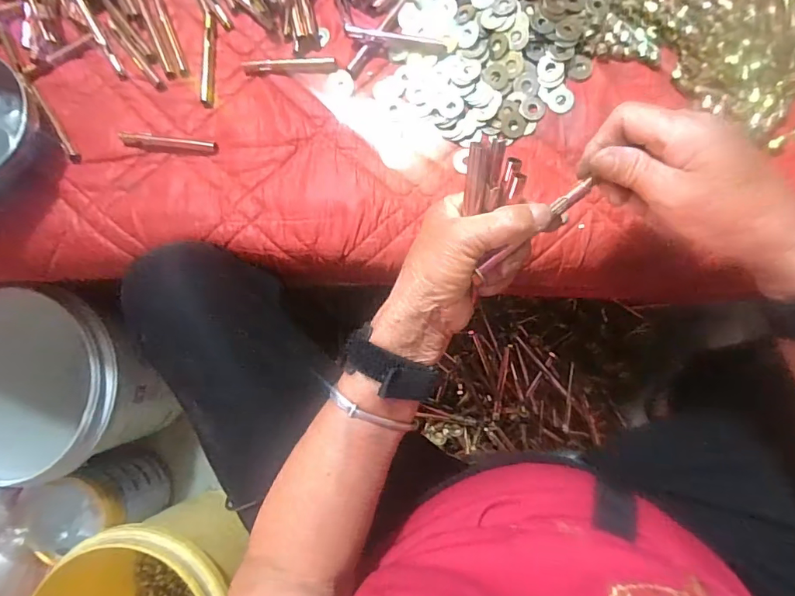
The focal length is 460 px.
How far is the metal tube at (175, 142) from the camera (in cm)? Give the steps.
Endpoints: (119, 138), (218, 149)
Real span: about 9.2 cm
Apparent span = sqrt((218 - 119)^2 + (149 - 138)^2) = 100 px
Depth = focal length * real span / apparent span = 460 * 9.2 / 100 = 42.3 cm
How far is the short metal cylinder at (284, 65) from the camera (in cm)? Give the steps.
Endpoints: (243, 68), (337, 65)
Real span: about 8.6 cm
Apparent span = sqrt((337 - 243)^2 + (68 - 65)^2) = 94 px
Depth = focal length * real span / apparent span = 460 * 8.6 / 94 = 42.1 cm
